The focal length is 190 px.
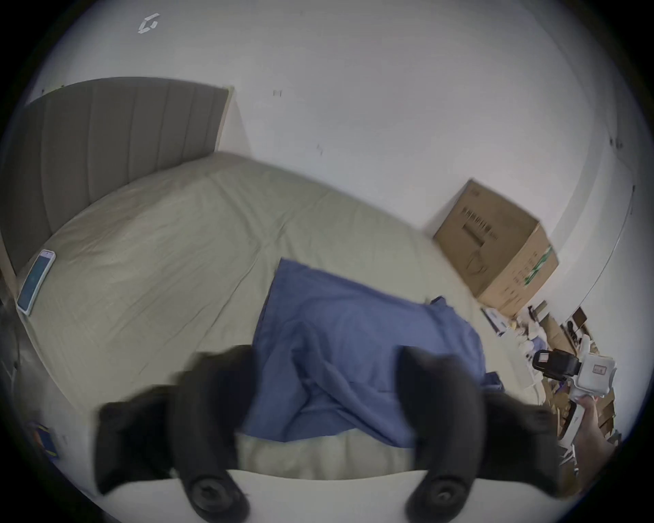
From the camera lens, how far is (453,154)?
0.885 m

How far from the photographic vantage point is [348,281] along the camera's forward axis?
43.1 cm

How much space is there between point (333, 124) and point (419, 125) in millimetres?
478

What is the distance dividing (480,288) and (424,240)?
1.426ft

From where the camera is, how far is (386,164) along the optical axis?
3.176ft

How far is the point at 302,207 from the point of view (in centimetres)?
65.3

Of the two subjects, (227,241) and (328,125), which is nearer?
(227,241)

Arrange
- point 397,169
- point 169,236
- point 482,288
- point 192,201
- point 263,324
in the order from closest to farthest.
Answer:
1. point 263,324
2. point 169,236
3. point 192,201
4. point 482,288
5. point 397,169

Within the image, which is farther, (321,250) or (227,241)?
(321,250)

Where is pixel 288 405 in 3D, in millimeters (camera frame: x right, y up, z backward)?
(-48, -178, -194)

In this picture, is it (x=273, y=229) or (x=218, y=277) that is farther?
(x=273, y=229)

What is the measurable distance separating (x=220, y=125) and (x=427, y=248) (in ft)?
4.311

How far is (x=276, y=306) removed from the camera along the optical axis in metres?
0.309

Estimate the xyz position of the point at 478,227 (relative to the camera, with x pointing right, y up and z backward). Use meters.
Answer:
(0.831, 0.185, -0.840)

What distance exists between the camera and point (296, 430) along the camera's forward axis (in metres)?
0.177

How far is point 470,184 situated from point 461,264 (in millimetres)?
541

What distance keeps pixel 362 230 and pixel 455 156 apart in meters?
0.847

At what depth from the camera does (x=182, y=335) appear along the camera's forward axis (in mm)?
204

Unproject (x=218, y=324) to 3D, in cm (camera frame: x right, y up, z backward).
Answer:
(-15.7, -9.1, -24.3)

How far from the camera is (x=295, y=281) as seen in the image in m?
0.369

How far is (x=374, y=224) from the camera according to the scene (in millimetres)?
824

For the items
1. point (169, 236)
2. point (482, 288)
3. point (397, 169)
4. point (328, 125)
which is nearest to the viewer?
point (169, 236)

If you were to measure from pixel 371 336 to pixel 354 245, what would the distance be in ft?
1.021
